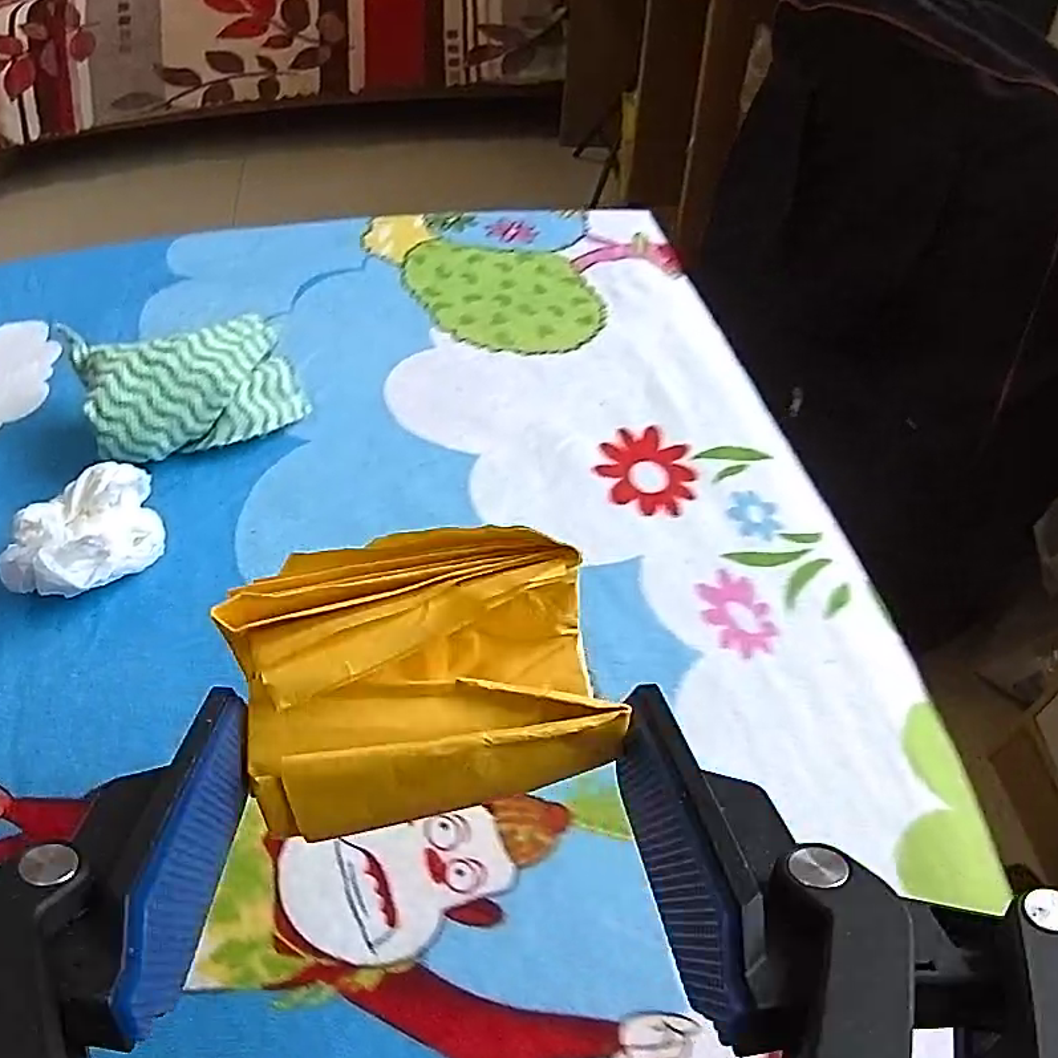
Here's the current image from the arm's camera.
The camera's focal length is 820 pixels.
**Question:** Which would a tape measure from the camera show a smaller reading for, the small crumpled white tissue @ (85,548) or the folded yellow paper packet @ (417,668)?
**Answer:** The folded yellow paper packet

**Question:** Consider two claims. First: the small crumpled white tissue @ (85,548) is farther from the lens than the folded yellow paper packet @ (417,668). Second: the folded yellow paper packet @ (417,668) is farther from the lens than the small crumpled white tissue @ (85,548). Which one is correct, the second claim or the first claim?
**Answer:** The first claim

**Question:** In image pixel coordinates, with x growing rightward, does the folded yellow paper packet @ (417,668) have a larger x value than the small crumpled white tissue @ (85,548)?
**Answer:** Yes

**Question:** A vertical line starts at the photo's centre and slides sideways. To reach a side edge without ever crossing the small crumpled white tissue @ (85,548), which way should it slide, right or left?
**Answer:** Right

